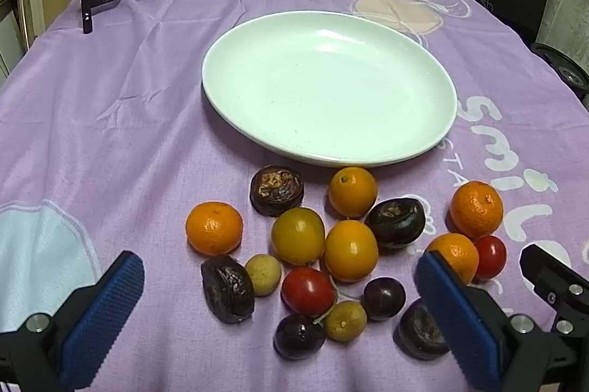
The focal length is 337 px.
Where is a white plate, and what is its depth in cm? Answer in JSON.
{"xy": [431, 117], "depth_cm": 30.4}
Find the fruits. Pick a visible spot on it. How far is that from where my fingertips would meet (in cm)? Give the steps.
Where the fingertips would meet: at (278, 245), depth ≈ 13.1 cm
Fruits: at (334, 252), depth ≈ 20.0 cm
Forward = object depth − fingertip depth = 20.0 − 13.1 = 6.9 cm
Right of the fingertips ≈ 3.5 cm
Down from the fingertips ≈ 2.4 cm
Distance = √(forward² + right² + down²) = √(6.9² + 3.5² + 2.4²) = 8.1 cm
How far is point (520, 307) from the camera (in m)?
0.183
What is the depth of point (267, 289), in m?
0.193
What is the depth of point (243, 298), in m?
0.175
